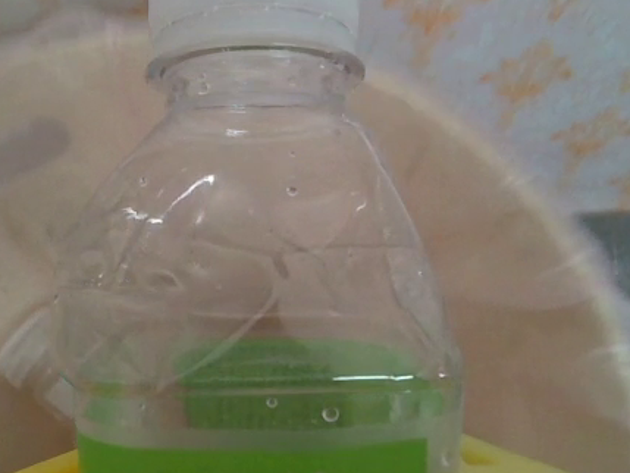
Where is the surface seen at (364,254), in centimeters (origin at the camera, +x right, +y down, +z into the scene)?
(0.6, 0.2, 7.2)

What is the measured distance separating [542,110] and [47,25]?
326mm

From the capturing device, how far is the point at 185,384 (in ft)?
0.187

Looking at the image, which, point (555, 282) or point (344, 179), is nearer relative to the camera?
point (344, 179)

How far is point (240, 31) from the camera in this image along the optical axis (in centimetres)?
7.4

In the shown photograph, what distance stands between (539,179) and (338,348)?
0.466 meters

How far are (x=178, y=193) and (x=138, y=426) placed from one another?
0.092 ft

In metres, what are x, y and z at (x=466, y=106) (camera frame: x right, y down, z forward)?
(0.102, -0.089, 0.407)

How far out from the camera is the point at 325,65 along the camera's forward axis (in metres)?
0.081

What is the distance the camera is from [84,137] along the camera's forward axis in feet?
0.744

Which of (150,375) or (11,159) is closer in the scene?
(150,375)

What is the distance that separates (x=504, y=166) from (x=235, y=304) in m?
0.133

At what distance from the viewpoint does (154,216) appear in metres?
0.069

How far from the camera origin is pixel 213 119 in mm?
76

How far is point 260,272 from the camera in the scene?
0.214 feet

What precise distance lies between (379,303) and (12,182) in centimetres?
20.5

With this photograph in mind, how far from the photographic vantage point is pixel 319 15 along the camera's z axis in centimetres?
7.9

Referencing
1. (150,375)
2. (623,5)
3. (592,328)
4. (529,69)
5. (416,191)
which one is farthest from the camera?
(529,69)

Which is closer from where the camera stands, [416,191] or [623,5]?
[416,191]

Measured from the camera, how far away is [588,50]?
1.219ft

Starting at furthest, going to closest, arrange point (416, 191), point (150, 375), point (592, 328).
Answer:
point (416, 191), point (592, 328), point (150, 375)

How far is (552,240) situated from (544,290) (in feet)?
0.049

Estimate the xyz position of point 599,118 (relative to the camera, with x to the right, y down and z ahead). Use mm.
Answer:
(200, -83, 429)
